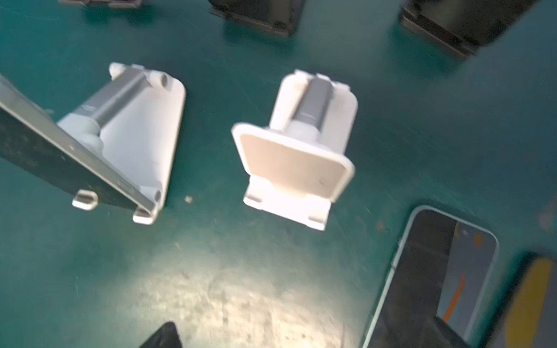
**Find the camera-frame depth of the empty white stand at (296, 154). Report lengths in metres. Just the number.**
0.142

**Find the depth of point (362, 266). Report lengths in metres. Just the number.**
0.222

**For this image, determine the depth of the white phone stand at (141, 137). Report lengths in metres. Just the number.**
0.242

